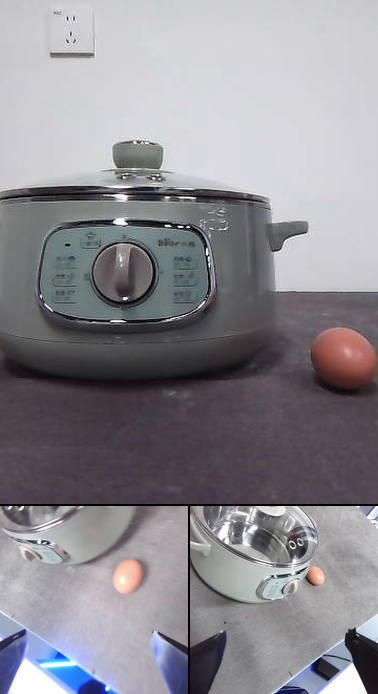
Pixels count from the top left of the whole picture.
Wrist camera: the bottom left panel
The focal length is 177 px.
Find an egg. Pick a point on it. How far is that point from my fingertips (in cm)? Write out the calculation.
Where the fingertips would meet: at (90, 634), depth: about 13.4 cm
Egg: at (128, 575), depth: about 28.9 cm
Ahead = object depth - fingertip depth = 28.9 - 13.4 = 15.5 cm
Right of the fingertips: about 6.2 cm
Down from the fingertips: about -6.5 cm
Straight-line distance = sqrt(ahead^2 + right^2 + down^2) = sqrt(15.5^2 + 6.2^2 + (-6.5)^2) = 17.9 cm
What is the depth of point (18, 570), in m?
0.423
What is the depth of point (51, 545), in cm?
26.7
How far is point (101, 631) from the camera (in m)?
0.321
